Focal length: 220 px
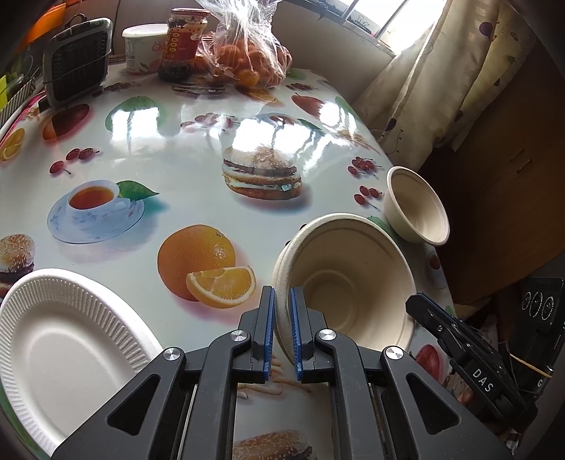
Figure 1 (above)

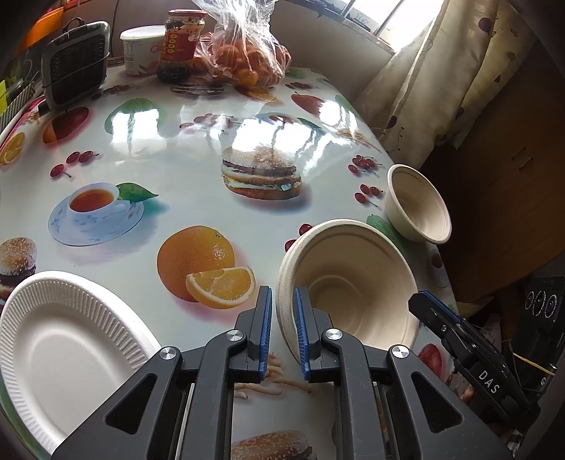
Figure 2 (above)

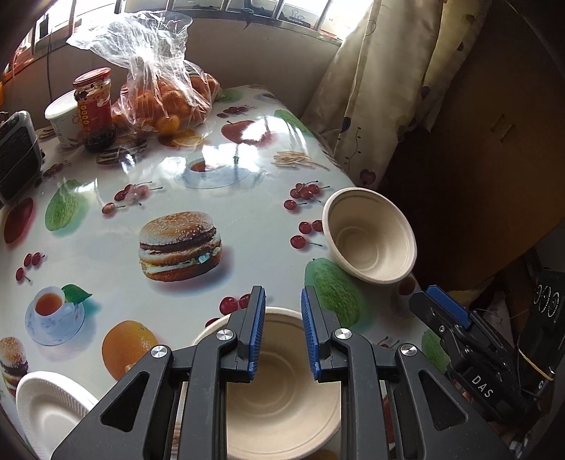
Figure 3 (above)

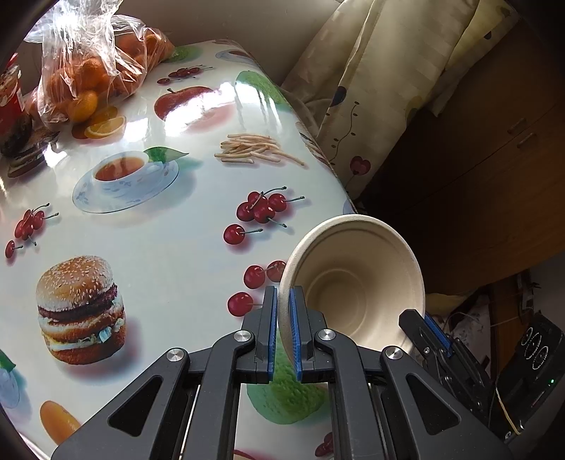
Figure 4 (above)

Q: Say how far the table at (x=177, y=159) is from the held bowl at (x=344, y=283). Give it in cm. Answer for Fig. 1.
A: 20.8
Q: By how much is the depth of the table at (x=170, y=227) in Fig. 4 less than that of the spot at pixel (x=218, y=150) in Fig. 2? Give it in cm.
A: 6.6
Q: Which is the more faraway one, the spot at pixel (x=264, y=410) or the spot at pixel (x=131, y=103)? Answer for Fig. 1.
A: spot at pixel (x=131, y=103)
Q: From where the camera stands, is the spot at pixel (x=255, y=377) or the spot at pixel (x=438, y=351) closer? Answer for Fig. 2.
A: spot at pixel (x=255, y=377)
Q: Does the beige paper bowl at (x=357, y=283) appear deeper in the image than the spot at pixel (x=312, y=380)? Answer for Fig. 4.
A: yes
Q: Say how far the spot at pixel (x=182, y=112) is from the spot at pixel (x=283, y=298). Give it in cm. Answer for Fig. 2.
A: 26.9
